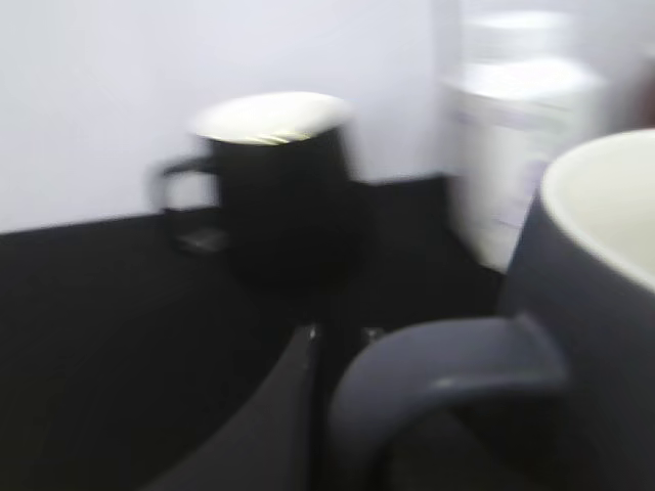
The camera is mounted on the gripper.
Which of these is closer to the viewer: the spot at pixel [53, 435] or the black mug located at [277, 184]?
spot at pixel [53, 435]

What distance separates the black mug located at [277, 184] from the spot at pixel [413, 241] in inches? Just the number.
3.7

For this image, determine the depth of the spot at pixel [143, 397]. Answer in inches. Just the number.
8.5

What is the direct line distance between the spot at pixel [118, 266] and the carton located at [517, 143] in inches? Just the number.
9.5

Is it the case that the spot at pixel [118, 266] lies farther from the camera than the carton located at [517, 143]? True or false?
True

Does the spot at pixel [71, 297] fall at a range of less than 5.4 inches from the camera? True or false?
False

